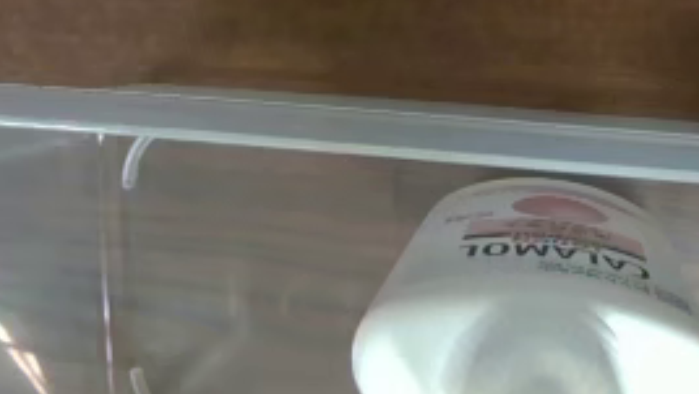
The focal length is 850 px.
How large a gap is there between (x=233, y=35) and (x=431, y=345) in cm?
14.1

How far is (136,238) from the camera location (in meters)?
0.258

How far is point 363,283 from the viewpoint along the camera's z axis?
0.242 meters

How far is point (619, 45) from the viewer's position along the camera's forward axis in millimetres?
209

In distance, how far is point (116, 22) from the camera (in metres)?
0.245

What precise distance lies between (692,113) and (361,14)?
0.091 m

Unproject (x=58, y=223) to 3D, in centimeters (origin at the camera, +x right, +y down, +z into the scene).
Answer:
(-8.2, 0.8, 26.4)

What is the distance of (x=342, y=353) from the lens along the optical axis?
249 millimetres

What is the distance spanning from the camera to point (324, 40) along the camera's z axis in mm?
230

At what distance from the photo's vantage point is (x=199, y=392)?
0.867 ft

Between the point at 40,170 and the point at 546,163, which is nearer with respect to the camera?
the point at 546,163

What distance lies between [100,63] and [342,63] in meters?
0.069

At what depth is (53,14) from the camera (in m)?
0.250

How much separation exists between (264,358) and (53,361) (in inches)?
2.63

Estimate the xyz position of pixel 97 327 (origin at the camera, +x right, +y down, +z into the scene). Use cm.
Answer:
(-7.3, 3.9, 26.8)

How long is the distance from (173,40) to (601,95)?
0.116 meters

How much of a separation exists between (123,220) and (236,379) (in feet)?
0.185

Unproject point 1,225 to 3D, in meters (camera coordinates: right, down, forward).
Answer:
(-0.099, 0.008, 0.269)

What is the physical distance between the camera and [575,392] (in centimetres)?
9.0

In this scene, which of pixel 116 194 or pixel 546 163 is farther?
pixel 116 194
